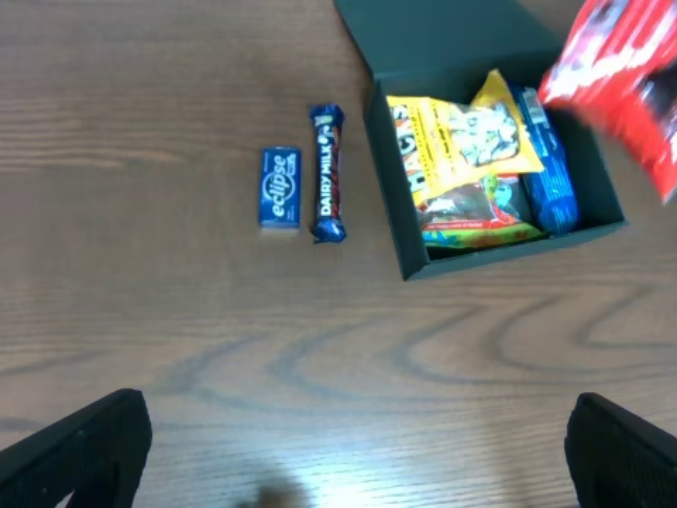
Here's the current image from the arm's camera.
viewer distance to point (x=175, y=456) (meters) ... 0.410
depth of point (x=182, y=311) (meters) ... 0.439
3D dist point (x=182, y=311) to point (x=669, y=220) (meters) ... 0.530
